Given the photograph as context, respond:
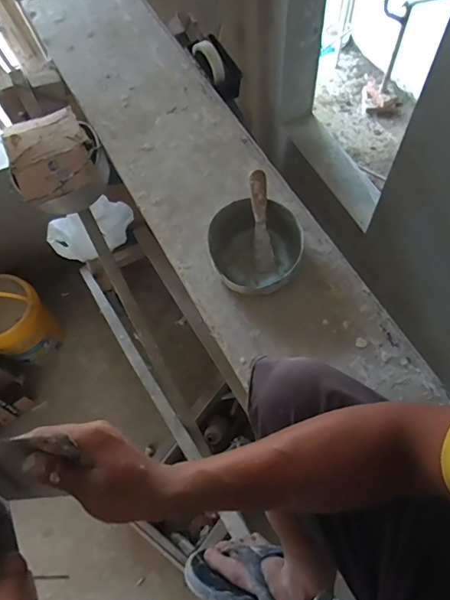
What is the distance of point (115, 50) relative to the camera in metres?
1.045

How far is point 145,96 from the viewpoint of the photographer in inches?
38.56

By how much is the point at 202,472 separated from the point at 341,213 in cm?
142.9

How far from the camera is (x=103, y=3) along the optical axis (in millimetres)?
1141

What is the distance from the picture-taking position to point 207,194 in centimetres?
84.3

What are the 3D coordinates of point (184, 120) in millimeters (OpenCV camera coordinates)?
(-82, -373, 930)

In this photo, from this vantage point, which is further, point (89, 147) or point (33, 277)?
point (33, 277)

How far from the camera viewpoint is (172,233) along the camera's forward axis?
31.60 inches

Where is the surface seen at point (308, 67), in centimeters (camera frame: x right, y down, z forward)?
(31.6, -86.3, 163.5)

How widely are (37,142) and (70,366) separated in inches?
55.53

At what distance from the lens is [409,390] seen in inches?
24.87

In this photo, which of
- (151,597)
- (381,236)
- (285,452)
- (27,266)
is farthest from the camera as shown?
(27,266)

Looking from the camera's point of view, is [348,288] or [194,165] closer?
[348,288]

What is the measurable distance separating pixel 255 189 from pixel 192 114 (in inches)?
12.20

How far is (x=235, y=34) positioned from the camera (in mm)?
1716

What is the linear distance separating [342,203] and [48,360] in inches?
59.82

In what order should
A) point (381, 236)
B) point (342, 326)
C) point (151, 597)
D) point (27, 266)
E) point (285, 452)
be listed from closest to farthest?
point (285, 452) → point (342, 326) → point (381, 236) → point (151, 597) → point (27, 266)

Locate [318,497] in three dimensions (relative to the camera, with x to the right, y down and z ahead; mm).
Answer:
(84, 177, 363)

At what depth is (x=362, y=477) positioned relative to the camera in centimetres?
35.6

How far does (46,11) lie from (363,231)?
43.62 inches

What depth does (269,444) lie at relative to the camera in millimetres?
370

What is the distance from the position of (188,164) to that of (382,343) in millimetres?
514

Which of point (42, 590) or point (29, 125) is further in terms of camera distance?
point (42, 590)
